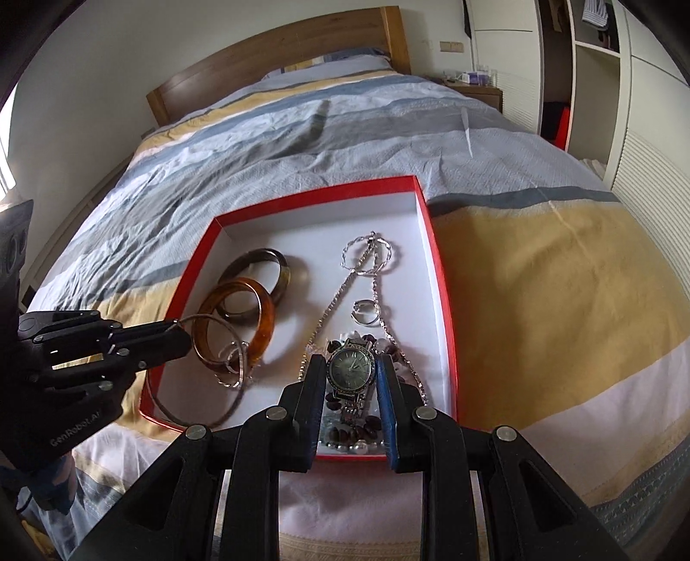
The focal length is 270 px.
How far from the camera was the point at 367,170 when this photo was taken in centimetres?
28.9

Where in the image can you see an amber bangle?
(262, 319)

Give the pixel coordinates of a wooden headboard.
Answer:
(275, 56)

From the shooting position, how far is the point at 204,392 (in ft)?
0.561

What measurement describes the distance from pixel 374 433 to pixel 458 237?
15.3 cm

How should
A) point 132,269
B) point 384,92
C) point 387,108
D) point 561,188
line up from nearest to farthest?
point 561,188
point 132,269
point 387,108
point 384,92

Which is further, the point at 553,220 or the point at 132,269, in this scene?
the point at 132,269

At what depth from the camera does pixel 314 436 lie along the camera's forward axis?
0.245 feet

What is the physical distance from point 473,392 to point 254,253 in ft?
0.696

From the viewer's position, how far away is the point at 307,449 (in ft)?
0.222

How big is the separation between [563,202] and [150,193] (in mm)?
850

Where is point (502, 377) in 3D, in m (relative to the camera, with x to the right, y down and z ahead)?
(0.085, 0.047, 0.127)

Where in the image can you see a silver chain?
[366, 254]

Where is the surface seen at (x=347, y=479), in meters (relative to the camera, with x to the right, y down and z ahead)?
(-0.002, 0.096, 0.114)

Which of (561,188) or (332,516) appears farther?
(561,188)

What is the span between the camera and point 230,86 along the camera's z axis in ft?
4.073

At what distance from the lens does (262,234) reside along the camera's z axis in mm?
259

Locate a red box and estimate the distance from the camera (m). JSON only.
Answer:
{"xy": [439, 267], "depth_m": 0.147}

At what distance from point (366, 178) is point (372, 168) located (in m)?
0.027

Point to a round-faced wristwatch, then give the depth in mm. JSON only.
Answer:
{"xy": [352, 367], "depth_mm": 118}

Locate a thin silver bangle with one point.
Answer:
(234, 401)

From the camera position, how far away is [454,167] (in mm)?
256

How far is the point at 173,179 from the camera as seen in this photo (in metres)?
0.536
